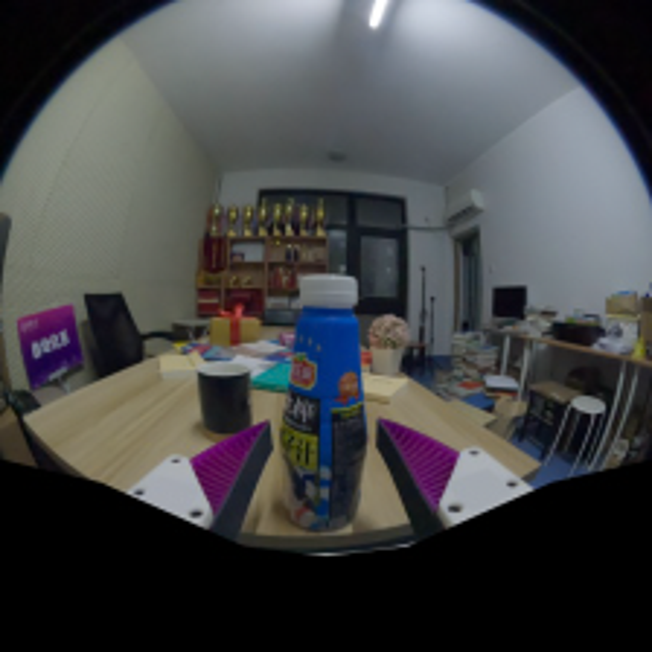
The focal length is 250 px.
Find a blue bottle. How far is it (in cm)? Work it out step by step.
Location: (324, 408)
Opposite edges: (289, 403), (362, 403)
Span in the image = 362 - 289 = 73 px
Actual span ≈ 4.7 cm
Distance from the camera = focal length · actual span / span in the image = 250 · 4.7 / 73 = 16.1 cm
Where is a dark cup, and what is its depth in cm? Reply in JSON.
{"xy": [225, 394], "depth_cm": 30.6}
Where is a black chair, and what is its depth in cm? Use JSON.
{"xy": [117, 327], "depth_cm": 130.7}
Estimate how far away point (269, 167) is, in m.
3.368
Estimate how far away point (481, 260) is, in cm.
291.2
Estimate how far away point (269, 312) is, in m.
2.632
